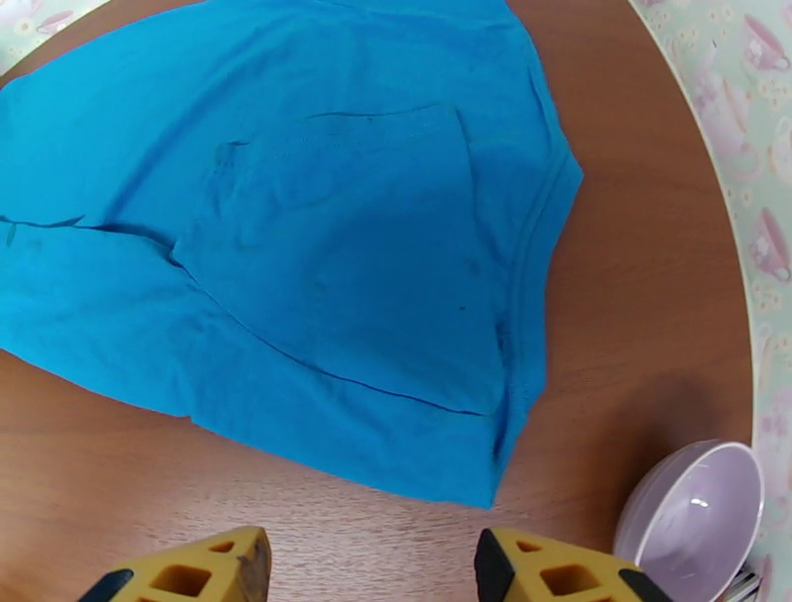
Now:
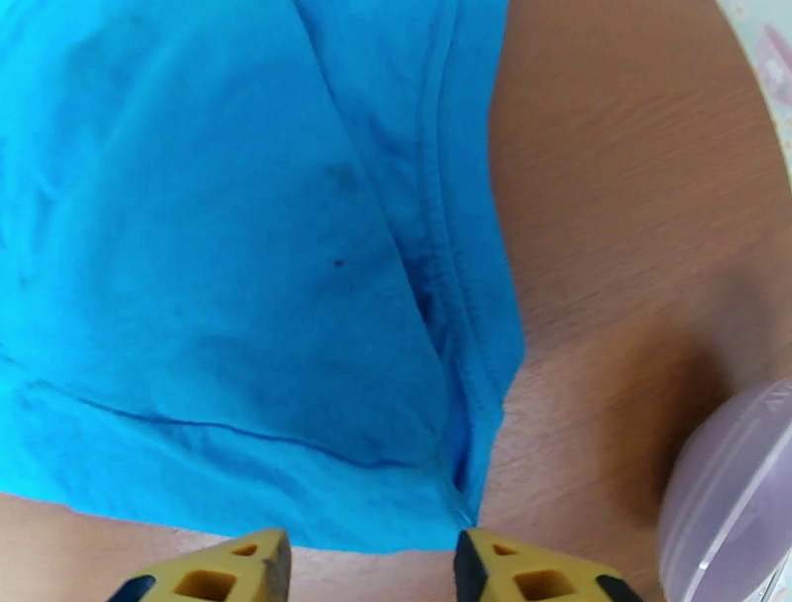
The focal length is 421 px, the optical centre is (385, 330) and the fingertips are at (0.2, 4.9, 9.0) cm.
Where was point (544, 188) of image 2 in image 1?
[571, 302]
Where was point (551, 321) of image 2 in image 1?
[560, 378]
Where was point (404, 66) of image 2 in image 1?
[514, 217]
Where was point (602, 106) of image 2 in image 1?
[616, 262]
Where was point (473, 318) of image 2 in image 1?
[521, 359]
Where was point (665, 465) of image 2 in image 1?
[620, 500]
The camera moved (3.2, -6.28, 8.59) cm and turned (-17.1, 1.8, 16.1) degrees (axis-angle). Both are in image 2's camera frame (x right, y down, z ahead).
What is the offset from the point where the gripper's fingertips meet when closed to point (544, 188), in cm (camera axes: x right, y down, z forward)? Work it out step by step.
Match in image 1: (571, 302)
Lens distortion: small
Without the rotation = (571, 302) rotated by (17.1, -1.8, -16.1) degrees = (536, 118)
Shift in y = 118 - 188 = -70 px
Pixels from centre = 118 - 330 = -212 px
Depth = (focal length * move down - pixels from centre * move ahead) / shift = (421 * (-6.28) - (-212) * 8.59) / (-70) = (-2643.88 - (-1821.08)) / (-70) = -822.8 / (-70) = 11.8 cm
Right of the camera ~ 4.9 cm
Down from the camera ~ -4.4 cm
From the fingertips = (right, down, depth) - fingertips = (4.9, -4.4, 11.8) - (0.2, 4.9, 9.0) = (4.7, -9.3, 2.8) cm
Is that point where the fingertips would close? no
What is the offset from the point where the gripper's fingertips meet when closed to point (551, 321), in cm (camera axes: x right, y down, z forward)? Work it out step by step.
Match in image 1: (560, 378)
Lens distortion: small
Without the rotation = (560, 378) rotated by (17.1, -1.8, -16.1) degrees = (538, 203)
Shift in y = 203 - 321 = -118 px
Pixels from centre = 203 - 330 = -127 px
Depth = (focal length * move down - pixels from centre * move ahead) / shift = (421 * (-6.28) - (-127) * 8.59) / (-118) = (-2643.88 - (-1090.93)) / (-118) = -1552.95 / (-118) = 13.2 cm
Right of the camera ~ 5.5 cm
Down from the camera ~ -0.3 cm
From the fingertips = (right, down, depth) - fingertips = (5.5, -0.3, 13.2) - (0.2, 4.9, 9.0) = (5.3, -5.2, 4.2) cm
Is that point where the fingertips would close? no
